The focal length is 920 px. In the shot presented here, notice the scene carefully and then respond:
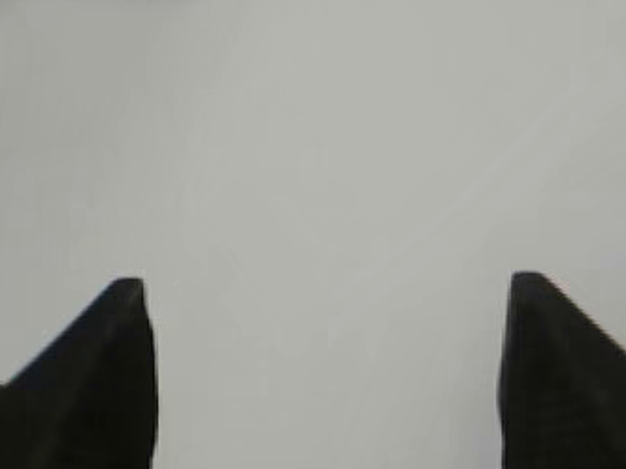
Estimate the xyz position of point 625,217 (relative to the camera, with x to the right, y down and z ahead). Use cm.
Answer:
(13.2, -0.7, 39.1)

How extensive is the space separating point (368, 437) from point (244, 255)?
0.09m

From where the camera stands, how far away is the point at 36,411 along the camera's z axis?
3.50 inches

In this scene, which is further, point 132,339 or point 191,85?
point 191,85

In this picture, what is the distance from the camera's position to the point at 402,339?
0.36m

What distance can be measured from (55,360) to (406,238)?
0.953 feet

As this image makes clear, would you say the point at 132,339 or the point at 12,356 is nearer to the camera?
the point at 132,339

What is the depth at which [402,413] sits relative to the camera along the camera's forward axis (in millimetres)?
346

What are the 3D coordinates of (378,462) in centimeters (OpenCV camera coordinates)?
(2.3, 8.0, 33.8)

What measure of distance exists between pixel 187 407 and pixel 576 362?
0.26 metres

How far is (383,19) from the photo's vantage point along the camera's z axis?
437 millimetres

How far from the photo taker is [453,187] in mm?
393

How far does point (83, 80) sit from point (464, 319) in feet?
0.65

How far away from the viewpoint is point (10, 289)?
36.2 cm

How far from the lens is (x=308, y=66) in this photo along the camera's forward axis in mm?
421

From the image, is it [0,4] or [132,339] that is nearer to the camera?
[132,339]

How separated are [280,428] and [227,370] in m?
0.03

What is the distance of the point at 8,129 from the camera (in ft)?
1.30

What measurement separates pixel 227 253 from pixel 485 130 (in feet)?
0.42

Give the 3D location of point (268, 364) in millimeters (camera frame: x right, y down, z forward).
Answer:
(-16, 48, 353)

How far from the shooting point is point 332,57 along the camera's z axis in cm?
42.4
